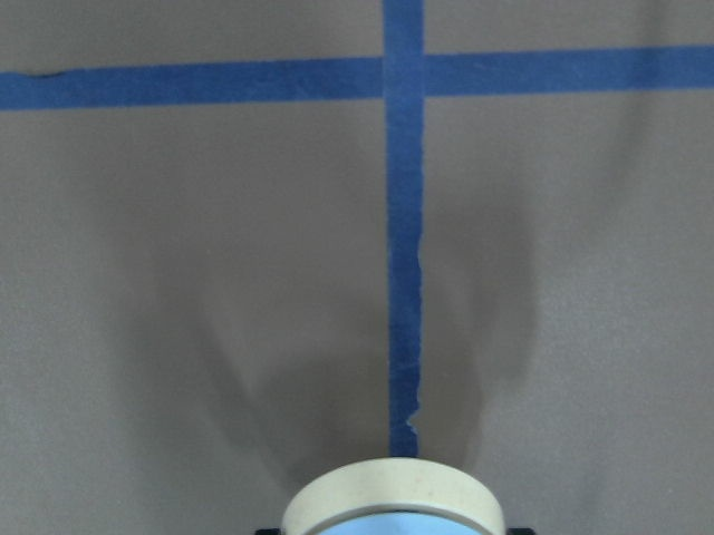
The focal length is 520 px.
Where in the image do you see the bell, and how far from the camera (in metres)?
[392, 499], 0.123 metres

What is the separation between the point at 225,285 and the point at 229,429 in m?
0.05

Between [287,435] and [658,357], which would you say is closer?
[658,357]

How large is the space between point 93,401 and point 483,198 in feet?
0.48

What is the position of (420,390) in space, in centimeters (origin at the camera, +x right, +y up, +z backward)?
(2.1, -4.0, -16.9)

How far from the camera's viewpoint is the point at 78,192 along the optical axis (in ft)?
0.50

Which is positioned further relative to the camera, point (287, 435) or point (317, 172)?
point (287, 435)

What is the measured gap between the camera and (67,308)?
0.551 feet

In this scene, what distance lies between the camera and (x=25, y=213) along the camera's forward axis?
0.516ft

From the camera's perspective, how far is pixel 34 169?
152 mm

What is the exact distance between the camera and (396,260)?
6.08 inches

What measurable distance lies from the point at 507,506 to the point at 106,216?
0.543ft

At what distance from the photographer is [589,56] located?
13.1cm

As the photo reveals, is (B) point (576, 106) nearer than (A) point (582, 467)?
Yes

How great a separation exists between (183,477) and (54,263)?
0.09 m

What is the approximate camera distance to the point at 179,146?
14.7 cm

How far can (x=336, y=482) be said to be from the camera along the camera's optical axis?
0.13 meters

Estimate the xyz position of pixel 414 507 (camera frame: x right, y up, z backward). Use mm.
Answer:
(14, -56, -122)
